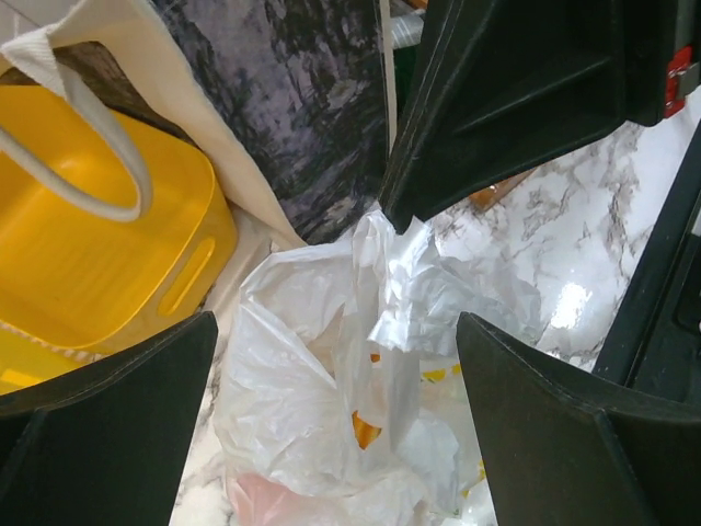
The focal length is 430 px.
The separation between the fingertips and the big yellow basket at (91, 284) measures 42.9 centimetres.
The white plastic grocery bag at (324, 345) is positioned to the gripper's left.
